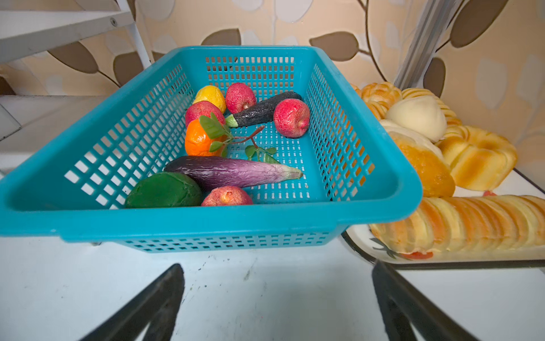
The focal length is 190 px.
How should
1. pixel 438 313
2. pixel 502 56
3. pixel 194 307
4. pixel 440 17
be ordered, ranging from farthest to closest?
pixel 440 17
pixel 502 56
pixel 194 307
pixel 438 313

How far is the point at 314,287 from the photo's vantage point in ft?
0.565

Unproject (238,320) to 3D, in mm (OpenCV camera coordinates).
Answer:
(-34, 118, 155)

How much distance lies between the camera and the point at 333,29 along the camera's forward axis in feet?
1.307

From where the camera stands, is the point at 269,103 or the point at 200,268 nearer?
the point at 200,268

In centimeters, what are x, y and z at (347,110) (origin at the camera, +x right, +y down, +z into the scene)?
(7.2, -5.4, 20.4)

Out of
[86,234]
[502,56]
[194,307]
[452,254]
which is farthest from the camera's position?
[502,56]

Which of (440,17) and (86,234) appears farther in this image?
(440,17)

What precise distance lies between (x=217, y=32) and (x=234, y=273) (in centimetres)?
42.9

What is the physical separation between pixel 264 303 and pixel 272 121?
0.901 feet

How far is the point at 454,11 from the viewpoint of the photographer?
14.01 inches

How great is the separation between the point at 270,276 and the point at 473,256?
0.193 metres

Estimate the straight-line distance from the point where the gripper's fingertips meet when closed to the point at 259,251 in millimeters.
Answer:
107

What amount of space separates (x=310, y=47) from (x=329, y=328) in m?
0.377

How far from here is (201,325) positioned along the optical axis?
152 mm

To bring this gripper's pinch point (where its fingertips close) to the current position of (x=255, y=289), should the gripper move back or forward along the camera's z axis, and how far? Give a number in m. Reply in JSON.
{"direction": "forward", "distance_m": 0.076}

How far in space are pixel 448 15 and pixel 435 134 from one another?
27.9cm

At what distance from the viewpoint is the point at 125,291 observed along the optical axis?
0.168 meters

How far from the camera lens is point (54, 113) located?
0.380 meters

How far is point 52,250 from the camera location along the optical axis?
19.2 centimetres

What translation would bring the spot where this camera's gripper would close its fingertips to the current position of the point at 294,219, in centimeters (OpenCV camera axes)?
(0.9, -2.4, 0.7)

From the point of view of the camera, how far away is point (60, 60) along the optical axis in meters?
0.428

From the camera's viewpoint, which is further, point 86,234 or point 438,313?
point 86,234

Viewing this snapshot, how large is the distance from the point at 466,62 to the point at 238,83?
406 mm

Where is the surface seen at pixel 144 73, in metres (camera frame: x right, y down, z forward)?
(-0.175, -0.112, 0.247)

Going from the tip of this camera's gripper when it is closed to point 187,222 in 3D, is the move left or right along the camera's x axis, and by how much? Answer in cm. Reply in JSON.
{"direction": "left", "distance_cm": 4.7}

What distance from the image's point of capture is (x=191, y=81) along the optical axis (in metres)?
0.352
